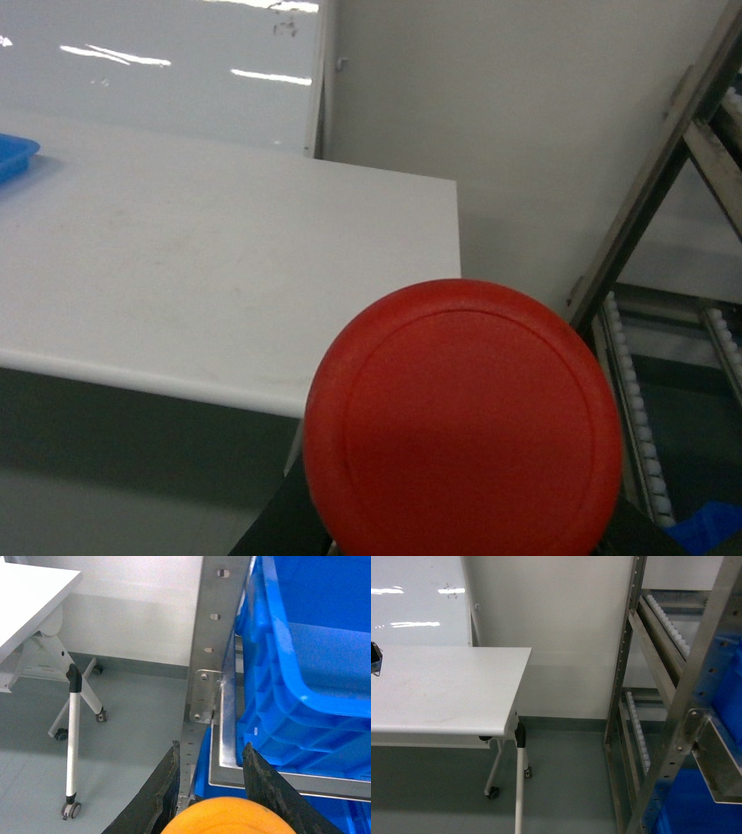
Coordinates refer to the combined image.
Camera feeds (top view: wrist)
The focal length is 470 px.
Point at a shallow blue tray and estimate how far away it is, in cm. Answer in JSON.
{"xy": [14, 156], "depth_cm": 59.7}
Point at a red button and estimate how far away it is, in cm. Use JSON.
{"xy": [464, 422], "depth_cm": 6.4}
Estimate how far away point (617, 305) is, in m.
1.226
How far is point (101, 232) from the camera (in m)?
0.548
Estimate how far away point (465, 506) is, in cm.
6.2
